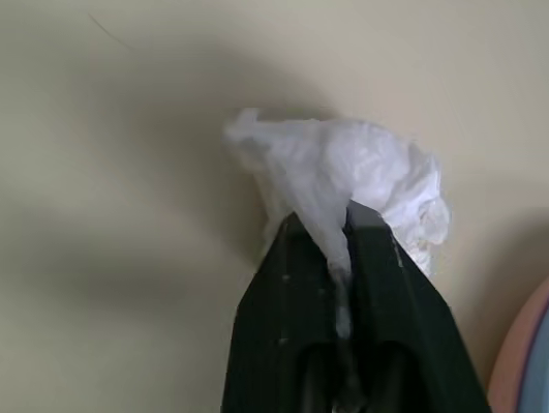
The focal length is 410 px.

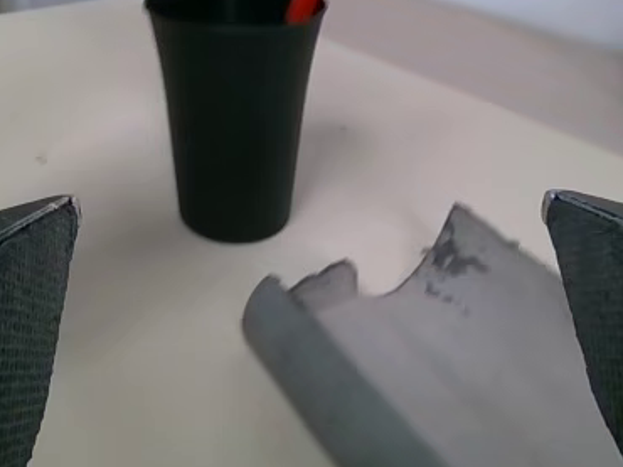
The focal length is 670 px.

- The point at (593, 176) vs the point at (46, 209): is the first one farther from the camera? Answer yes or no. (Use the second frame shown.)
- yes
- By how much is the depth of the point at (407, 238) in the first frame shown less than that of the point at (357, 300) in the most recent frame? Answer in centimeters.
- 19.5 centimetres
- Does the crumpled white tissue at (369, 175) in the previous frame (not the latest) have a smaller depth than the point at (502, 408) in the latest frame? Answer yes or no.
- yes
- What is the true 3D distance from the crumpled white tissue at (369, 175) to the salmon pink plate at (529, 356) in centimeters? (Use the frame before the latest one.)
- 9.5 centimetres
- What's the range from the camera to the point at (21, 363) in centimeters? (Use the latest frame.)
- 7.5 centimetres
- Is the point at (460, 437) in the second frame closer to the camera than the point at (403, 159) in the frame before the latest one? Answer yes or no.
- no
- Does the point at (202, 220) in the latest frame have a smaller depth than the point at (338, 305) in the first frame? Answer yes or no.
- no
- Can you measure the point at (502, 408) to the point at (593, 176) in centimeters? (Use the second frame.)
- 20.8 centimetres
